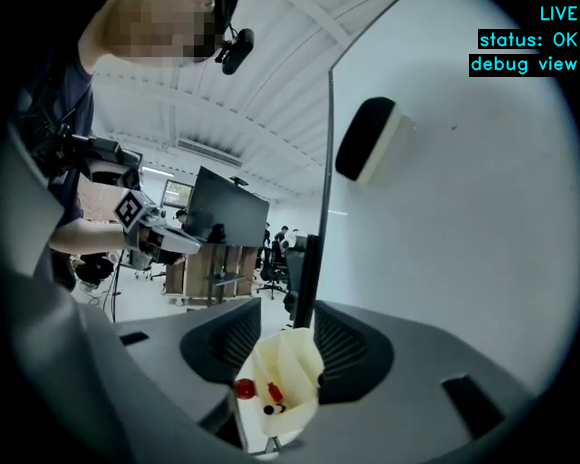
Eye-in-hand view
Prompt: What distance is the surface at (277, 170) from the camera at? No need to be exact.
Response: The distance from the camera to the surface at (277, 170) comes out to 3.5 metres.

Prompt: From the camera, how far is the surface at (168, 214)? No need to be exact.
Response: Relative to the camera, the surface at (168, 214) sits at a depth of 3.6 metres.

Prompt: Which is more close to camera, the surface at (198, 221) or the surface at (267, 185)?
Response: Checking the surface at (198, 221) against the surface at (267, 185), the one with less depth is the surface at (198, 221).

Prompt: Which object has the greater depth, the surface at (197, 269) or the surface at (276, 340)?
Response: Between the surface at (197, 269) and the surface at (276, 340), the greater distance from the camera belongs to the surface at (197, 269).

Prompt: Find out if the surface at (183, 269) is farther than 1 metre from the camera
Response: yep

